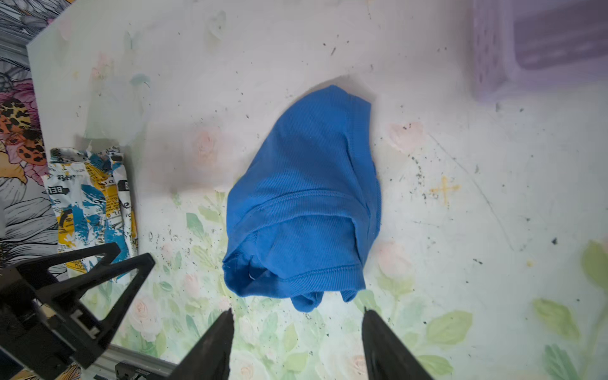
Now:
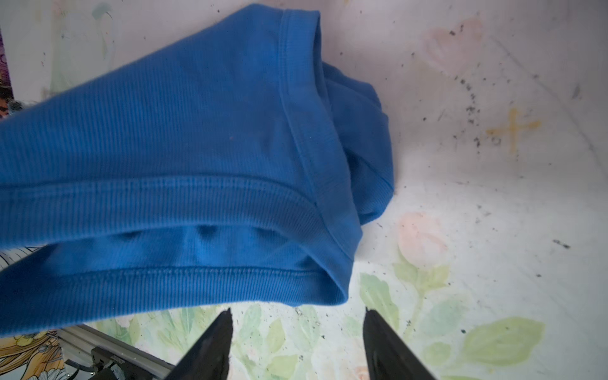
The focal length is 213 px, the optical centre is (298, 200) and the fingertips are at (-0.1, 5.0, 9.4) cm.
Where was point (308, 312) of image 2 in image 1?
[316, 316]
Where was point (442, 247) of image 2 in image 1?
[407, 265]
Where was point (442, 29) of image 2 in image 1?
[398, 124]
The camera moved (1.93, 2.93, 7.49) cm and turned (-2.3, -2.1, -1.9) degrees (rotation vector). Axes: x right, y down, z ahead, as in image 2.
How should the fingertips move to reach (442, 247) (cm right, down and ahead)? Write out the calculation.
Same point in image 1: (407, 265)
Lens distortion: small
With the camera's turn undone = (407, 265) rotated by (2.3, 2.1, 1.9) degrees = (414, 261)
Disparity in x = 414 - 442 = -28 px
Pixels from centre = 414 - 298 = 116 px
Depth = (focal length * move right - pixels from centre * move ahead) / disparity = (213 * 1.93 - 116 * 7.49) / (-28) = (411.09 - 868.84) / (-28) = -457.75 / (-28) = 16.3 cm
Right of the camera ≈ 11.0 cm
Down from the camera ≈ 3.4 cm
Offset = (right, down, depth) - fingertips = (11.0, 3.4, 16.3) - (-0.1, 5.0, 9.4) = (11.1, -1.6, 6.9) cm
Between the fingers? no
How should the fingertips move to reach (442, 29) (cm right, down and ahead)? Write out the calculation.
Same point in image 1: (398, 124)
Lens distortion: small
With the camera's turn undone = (398, 124) rotated by (2.3, 2.1, 1.9) degrees = (412, 116)
Disparity in y = 116 - 29 = 87 px
Pixels from centre = 116 - 200 = -84 px
Depth = (focal length * move down - pixels from centre * move ahead) / disparity = (213 * 2.93 - (-84) * 7.49) / 87 = (624.09 - (-629.16)) / 87 = 1253.25 / 87 = 14.4 cm
Right of the camera ≈ 9.7 cm
Down from the camera ≈ -10.8 cm
Offset = (right, down, depth) - fingertips = (9.7, -10.8, 14.4) - (-0.1, 5.0, 9.4) = (9.8, -15.8, 5.0) cm
Between the fingers? no
